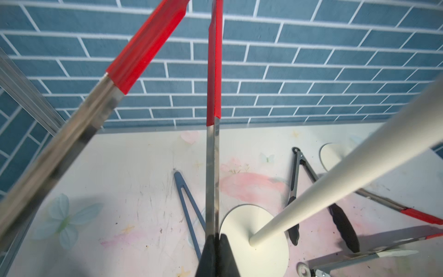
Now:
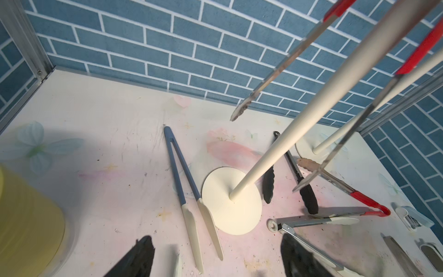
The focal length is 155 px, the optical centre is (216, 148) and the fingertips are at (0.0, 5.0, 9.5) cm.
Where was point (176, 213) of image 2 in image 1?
[194, 271]
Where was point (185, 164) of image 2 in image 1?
[198, 211]
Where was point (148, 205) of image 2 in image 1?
[166, 266]
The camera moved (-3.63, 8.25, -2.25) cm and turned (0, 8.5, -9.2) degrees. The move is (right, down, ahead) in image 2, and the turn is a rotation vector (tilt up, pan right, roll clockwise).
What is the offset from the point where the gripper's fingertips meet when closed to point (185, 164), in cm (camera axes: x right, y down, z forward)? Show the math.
Same point in image 1: (198, 211)
Lens distortion: small, but non-square pixels can throw off triangulation
Depth by eye ≈ 33.9 cm
Right of the camera = (x - centre x) * depth / focal length = (185 - 216) * 33.9 / 155 = -6.8 cm
Down from the camera = (y - centre y) * depth / focal length = (164 - 148) * 33.9 / 155 = 3.5 cm
Offset = (right, down, depth) - fingertips = (-6.8, 3.5, 33.9) - (0.0, 5.0, 9.5) = (-6.8, -1.5, 24.4) cm
Would the fingertips close on that exact spot? no
